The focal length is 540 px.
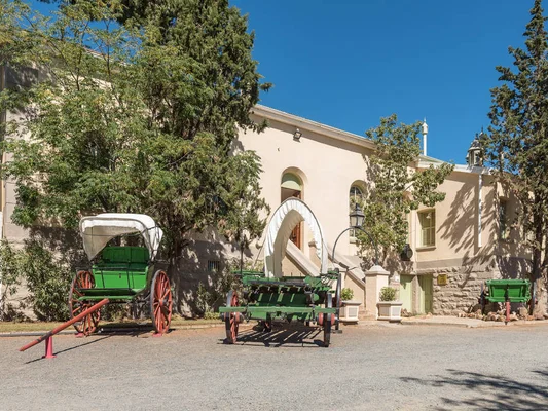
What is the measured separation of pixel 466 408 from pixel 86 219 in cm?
812

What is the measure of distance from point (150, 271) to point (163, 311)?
2.89ft

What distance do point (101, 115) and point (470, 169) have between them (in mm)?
13335

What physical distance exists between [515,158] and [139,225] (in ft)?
42.3

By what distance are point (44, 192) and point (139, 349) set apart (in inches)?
260

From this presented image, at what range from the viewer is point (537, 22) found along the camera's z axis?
59.6ft

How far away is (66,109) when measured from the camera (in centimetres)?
1236

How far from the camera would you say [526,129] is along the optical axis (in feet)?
58.9

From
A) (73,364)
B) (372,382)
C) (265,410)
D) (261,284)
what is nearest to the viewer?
(265,410)

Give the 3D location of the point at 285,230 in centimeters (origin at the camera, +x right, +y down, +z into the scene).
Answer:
(23, 52, 1111)

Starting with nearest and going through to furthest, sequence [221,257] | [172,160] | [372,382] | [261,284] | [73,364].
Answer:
[372,382] < [73,364] < [261,284] < [172,160] < [221,257]

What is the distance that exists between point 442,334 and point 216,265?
7.39 metres

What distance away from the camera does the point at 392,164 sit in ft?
68.1

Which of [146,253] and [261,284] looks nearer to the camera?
[261,284]

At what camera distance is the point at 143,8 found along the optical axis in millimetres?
15429

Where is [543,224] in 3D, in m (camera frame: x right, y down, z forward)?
(9.26, 0.65, 18.41)

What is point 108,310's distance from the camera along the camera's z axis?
14.0m

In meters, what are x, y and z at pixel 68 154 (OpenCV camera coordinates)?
(-4.75, -1.18, 12.57)

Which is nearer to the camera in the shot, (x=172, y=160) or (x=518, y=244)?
(x=172, y=160)

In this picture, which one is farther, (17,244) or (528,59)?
(528,59)

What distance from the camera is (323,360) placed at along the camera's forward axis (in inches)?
316

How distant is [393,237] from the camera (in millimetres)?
19456

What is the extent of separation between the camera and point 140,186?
1289cm
